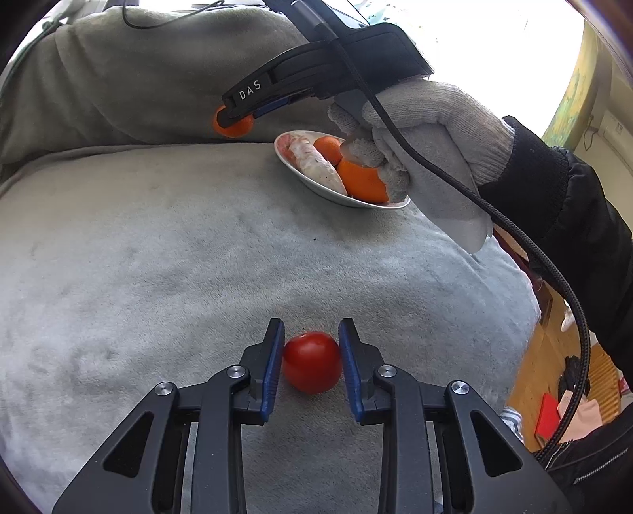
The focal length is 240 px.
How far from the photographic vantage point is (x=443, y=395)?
69mm

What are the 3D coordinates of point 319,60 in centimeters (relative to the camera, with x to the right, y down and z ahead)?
(0.4, -10.3, 9.2)

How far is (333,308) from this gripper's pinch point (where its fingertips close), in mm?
37

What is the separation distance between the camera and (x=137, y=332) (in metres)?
0.109

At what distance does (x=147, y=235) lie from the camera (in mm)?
156

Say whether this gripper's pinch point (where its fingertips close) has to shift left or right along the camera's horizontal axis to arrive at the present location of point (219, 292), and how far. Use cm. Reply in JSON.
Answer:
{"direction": "left", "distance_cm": 5.9}

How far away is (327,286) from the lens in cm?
17.8

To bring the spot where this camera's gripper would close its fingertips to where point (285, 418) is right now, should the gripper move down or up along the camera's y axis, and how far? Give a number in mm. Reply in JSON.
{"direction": "down", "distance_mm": 45}

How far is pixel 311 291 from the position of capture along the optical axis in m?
0.170

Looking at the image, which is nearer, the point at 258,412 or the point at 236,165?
the point at 258,412

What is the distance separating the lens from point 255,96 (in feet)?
0.382

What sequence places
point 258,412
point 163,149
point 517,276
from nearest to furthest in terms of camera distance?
point 258,412 → point 163,149 → point 517,276

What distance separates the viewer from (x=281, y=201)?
23.4 cm

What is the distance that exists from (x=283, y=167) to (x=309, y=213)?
92 millimetres

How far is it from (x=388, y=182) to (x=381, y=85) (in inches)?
2.69

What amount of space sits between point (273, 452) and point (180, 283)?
0.378 feet

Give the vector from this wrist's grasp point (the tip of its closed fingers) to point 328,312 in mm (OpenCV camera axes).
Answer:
(11, -2, 31)

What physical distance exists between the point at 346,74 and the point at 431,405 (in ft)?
0.497

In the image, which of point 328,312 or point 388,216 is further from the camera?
point 388,216

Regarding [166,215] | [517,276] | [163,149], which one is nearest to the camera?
[166,215]

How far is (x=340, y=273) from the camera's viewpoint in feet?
0.631

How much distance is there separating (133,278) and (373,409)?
15.6 centimetres

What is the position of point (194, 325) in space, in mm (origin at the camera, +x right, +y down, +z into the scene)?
(-68, 36, 126)

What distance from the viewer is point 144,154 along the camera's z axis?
22.2 cm

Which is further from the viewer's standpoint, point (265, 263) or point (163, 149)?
point (163, 149)

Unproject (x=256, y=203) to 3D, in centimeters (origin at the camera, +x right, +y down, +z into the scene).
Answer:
(-5.1, -5.6, 21.9)

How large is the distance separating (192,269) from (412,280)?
0.601 ft
